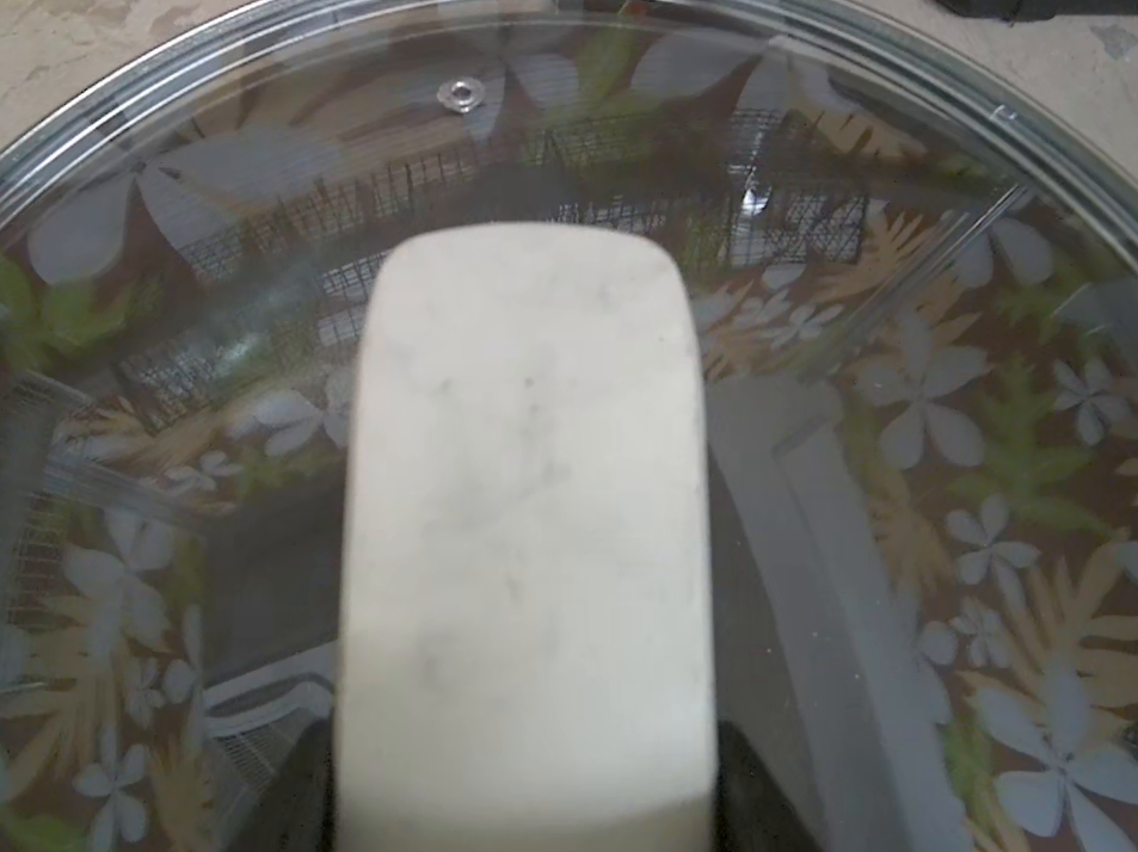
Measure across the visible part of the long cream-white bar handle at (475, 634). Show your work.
Actual size: about 3.9 cm
Edge pixels: (339, 634), (712, 634)
Apparent size = 712 - 339 = 373 px
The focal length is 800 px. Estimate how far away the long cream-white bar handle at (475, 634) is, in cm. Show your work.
Depth = focal length * actual size / apparent size = 800 * 3.9 / 373 = 8.4 cm
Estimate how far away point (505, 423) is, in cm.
9.1
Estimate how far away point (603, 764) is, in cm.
8.0
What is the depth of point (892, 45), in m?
0.190
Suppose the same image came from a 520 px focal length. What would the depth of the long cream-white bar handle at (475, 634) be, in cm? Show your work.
Depth = focal length * actual size / apparent size = 520 * 3.9 / 373 = 5.4 cm
